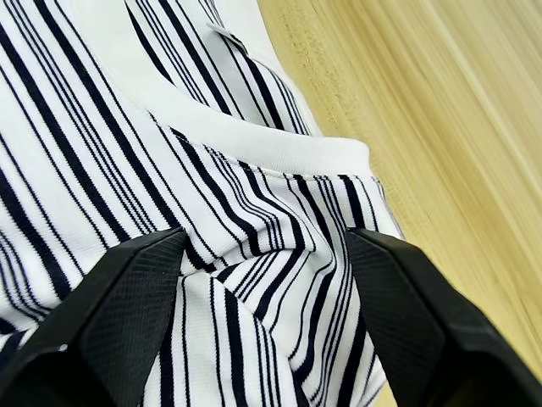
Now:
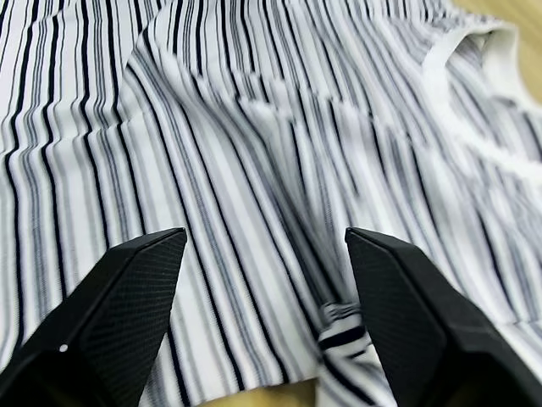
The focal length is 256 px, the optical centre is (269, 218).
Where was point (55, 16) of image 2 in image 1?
out of view
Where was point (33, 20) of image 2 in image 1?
out of view
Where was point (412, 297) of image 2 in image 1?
on the gripper
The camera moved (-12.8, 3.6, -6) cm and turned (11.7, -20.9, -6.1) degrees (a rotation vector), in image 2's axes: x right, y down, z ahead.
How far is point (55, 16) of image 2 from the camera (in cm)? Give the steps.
In image 1: out of view, so can't triangulate
Depth by eye ≈ 20.7 cm
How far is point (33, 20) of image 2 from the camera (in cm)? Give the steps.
In image 1: out of view, so can't triangulate
Depth by eye ≈ 20.6 cm
